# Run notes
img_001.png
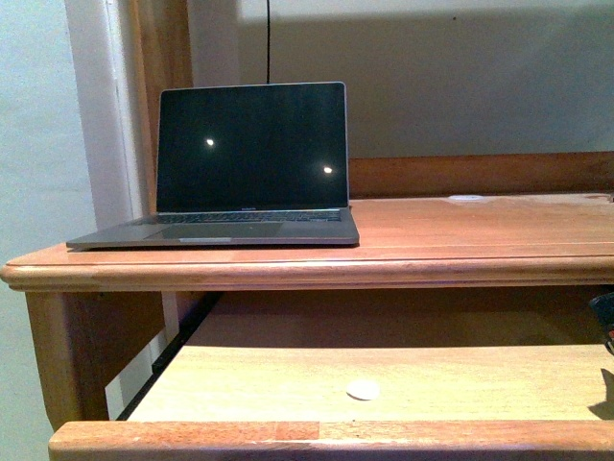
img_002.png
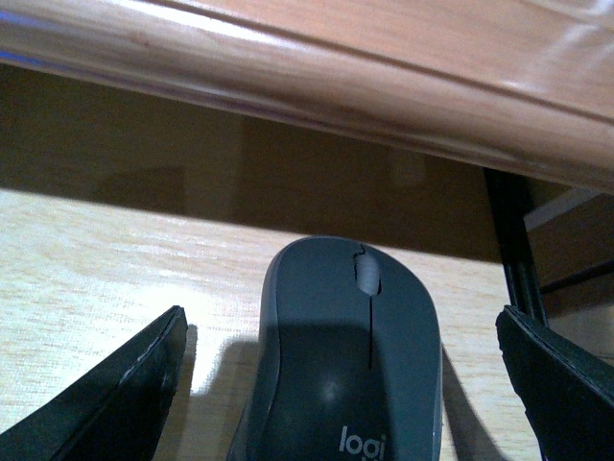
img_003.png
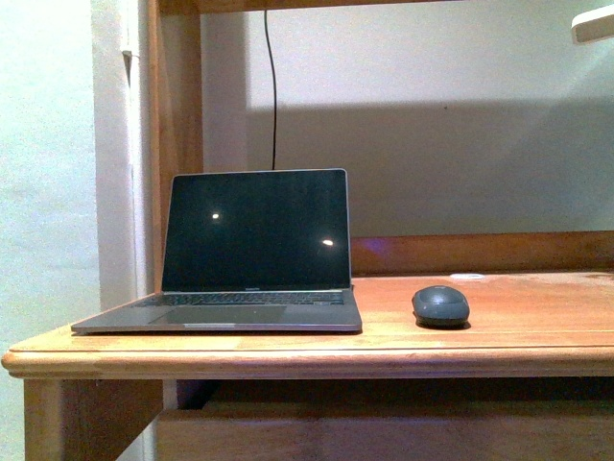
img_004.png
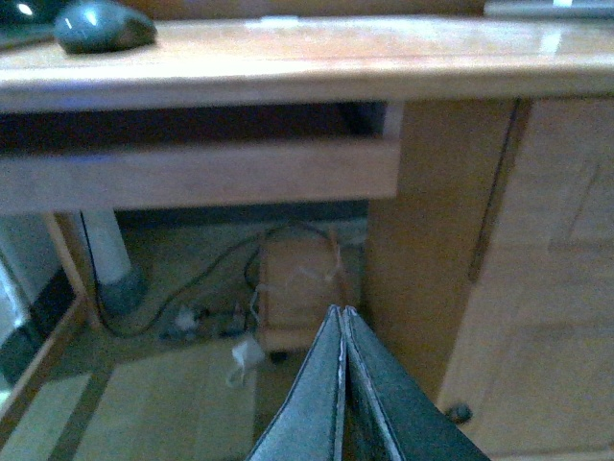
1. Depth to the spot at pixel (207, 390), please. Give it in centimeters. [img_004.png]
around 104.7 cm
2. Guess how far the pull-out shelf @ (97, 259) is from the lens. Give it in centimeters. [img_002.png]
around 12.6 cm
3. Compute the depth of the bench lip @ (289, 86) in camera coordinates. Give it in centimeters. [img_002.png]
around 8.2 cm
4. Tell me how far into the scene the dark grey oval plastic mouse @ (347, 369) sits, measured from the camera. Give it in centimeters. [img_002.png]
around 9.4 cm
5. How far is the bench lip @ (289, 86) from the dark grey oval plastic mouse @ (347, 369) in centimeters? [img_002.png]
around 6.8 cm
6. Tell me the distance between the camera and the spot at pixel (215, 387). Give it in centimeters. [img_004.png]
around 105.3 cm
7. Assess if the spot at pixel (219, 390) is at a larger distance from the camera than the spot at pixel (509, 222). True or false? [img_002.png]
false
